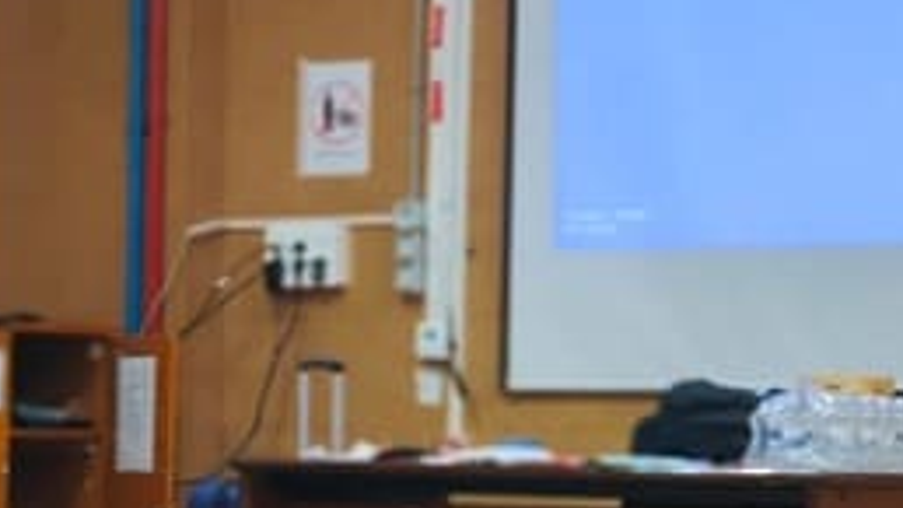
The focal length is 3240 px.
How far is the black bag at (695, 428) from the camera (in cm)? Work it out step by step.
Endpoints: (634, 425), (751, 439)
Real span ≈ 30.6 cm
Span in the image = √((751 − 634)² + (439 − 425)²) = 118 px
Distance from the camera = focal length × real span ÷ span in the image = 3240 × 30.6 ÷ 118 = 840.2 cm
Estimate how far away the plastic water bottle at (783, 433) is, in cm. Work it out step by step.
Endpoints: (779, 387), (779, 470)
Real span ≈ 21.1 cm
Span in the image = 470 − 387 = 83 px
Distance from the camera = focal length × real span ÷ span in the image = 3240 × 21.1 ÷ 83 = 823.7 cm
